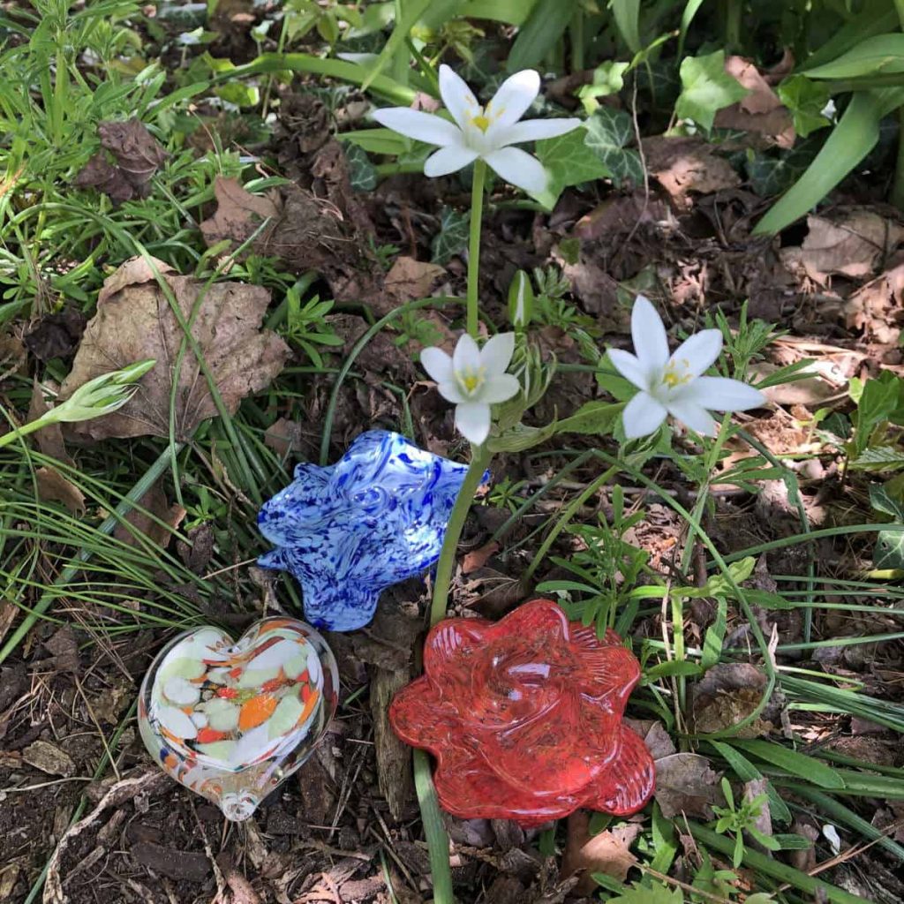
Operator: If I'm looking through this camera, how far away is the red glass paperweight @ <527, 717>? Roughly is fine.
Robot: about 392 millimeters
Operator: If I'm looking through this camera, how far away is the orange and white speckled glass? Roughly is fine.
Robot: about 392 millimeters
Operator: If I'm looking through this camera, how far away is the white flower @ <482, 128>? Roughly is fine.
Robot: about 341 millimeters
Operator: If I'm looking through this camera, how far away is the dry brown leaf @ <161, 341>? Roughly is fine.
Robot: about 452 millimeters
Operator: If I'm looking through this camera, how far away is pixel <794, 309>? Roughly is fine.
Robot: about 539 millimeters
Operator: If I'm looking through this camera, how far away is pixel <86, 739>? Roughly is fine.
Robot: about 418 millimeters
